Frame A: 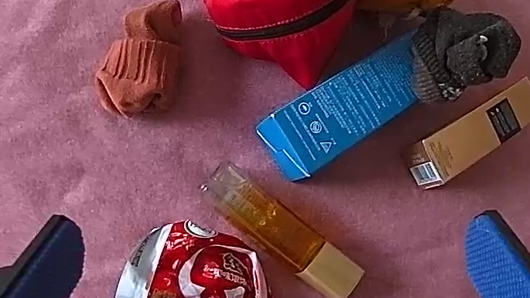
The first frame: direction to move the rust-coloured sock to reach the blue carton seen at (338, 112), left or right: right
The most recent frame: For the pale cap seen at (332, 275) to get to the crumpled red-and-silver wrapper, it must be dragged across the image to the left.
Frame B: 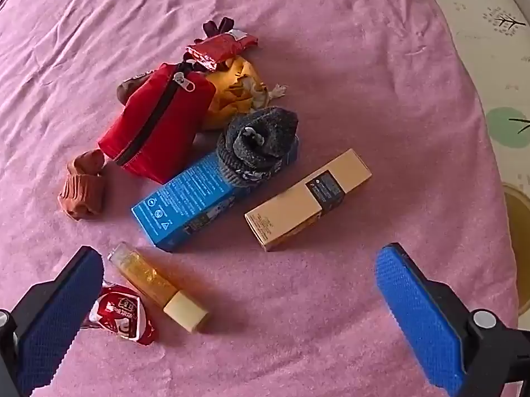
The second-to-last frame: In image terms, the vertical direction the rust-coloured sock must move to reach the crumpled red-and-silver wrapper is down.
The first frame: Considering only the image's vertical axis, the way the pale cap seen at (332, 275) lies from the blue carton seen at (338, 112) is down.
